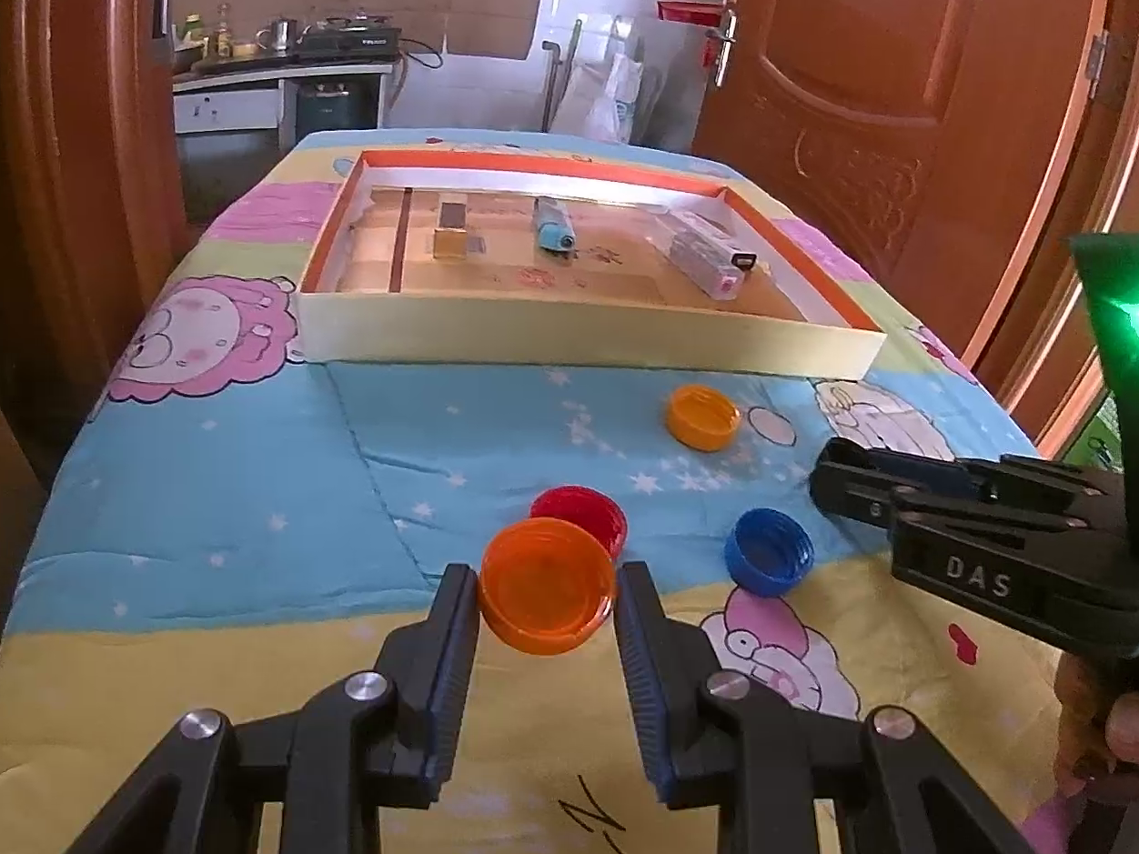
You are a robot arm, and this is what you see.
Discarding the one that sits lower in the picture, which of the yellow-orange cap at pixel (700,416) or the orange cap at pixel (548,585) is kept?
the yellow-orange cap
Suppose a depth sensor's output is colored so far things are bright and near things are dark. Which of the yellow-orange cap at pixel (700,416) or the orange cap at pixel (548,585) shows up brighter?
the yellow-orange cap
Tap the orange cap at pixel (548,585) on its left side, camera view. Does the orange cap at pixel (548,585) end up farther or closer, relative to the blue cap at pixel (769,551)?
closer
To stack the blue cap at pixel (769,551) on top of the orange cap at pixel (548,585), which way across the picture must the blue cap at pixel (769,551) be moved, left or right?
left
